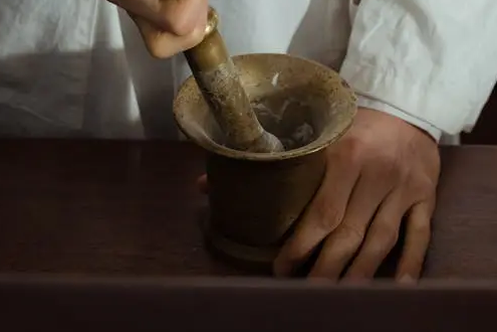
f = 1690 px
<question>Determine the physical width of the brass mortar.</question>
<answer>115 mm.</answer>
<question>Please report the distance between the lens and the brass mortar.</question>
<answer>890 mm.</answer>
